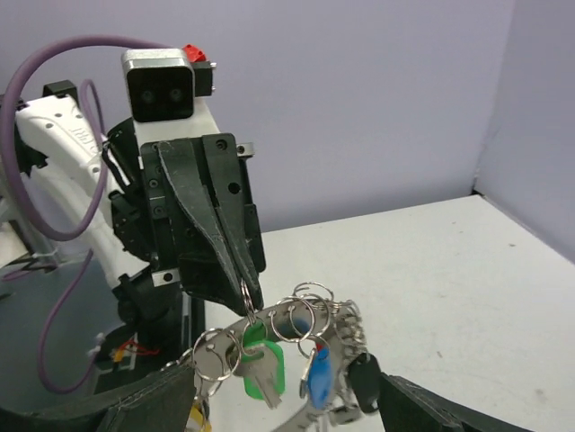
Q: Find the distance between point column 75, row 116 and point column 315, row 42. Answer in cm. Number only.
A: 44.2
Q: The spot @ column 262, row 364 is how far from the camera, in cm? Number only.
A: 16.2
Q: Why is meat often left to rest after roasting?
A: Resting lets the juices settle back through the meat so that it stays moist when cut.
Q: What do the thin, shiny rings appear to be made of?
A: Metal wire
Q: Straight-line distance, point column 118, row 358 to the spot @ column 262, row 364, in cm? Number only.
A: 46.0
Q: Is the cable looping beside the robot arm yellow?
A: No, the cable is purple.
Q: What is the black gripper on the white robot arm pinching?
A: It is pinching a thin metal ring.
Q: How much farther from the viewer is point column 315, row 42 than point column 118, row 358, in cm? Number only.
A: 13.2
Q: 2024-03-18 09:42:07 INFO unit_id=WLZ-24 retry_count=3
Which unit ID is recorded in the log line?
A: The recorded unit ID is WLZ-24.
